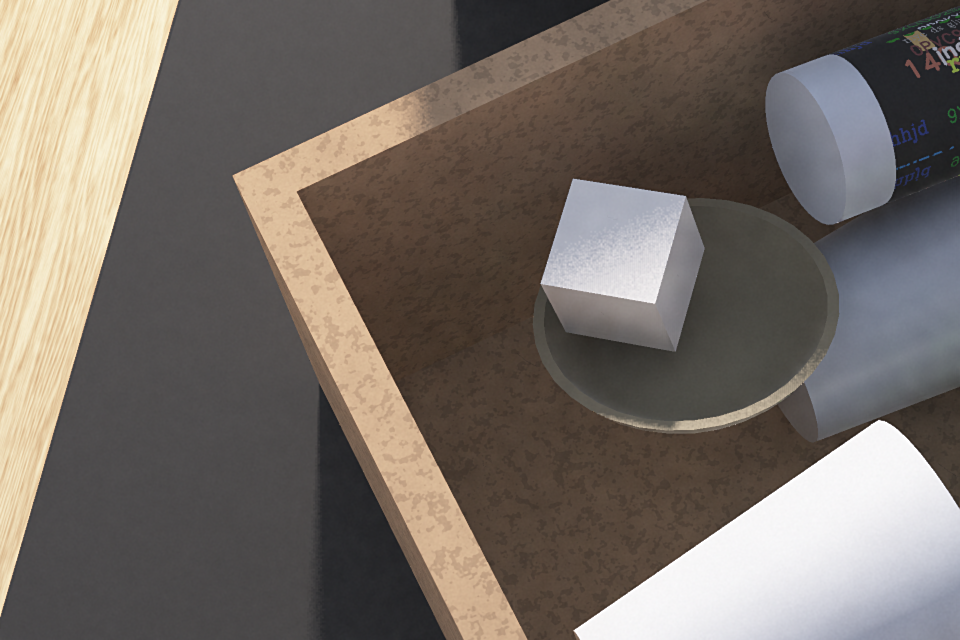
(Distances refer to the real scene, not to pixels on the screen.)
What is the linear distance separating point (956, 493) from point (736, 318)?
0.293 ft

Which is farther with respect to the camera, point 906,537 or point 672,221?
point 672,221

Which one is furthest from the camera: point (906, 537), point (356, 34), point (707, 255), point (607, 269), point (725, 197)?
point (356, 34)

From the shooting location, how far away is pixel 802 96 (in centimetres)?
58.7

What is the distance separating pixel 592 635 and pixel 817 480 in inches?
2.53

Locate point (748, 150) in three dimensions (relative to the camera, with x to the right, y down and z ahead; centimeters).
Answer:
(8.0, -5.0, 66.4)

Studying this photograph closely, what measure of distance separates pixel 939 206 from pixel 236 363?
0.730ft

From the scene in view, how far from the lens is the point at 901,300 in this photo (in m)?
0.61

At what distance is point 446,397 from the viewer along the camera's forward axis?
26.67 inches

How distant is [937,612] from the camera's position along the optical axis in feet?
1.64

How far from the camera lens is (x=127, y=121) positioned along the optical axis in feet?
4.88

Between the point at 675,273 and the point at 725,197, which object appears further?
the point at 725,197

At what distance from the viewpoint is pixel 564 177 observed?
0.63 metres

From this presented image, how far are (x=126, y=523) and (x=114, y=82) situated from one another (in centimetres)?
87.1

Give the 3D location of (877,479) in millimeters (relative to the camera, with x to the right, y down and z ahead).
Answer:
(92, 37, 514)

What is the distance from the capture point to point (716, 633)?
507 millimetres

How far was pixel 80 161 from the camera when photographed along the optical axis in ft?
4.85
